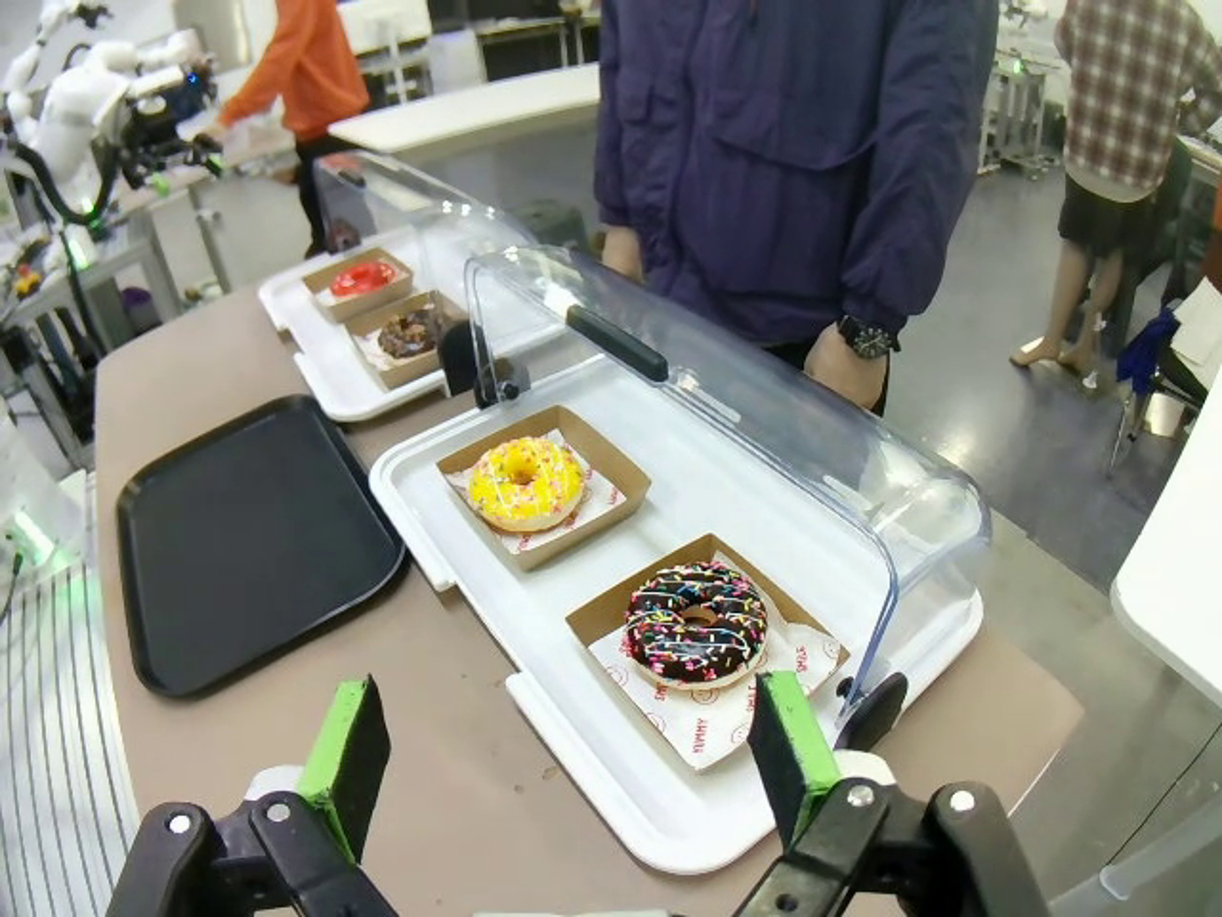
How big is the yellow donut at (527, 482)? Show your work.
Actual size: about 9.4 cm
Edge pixels: (468, 485), (583, 485)
Size in pixels = 583 - 468 = 115 px
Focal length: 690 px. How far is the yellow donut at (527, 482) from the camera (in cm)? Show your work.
Distance = focal length * actual size / size in pixels = 690 * 9.4 / 115 = 56.4 cm
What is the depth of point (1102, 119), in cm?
137.3
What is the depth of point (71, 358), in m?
1.92
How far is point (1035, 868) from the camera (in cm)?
92.9
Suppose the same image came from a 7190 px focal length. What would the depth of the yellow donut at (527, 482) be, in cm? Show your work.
Distance = focal length * actual size / size in pixels = 7190 * 9.4 / 115 = 587.7 cm
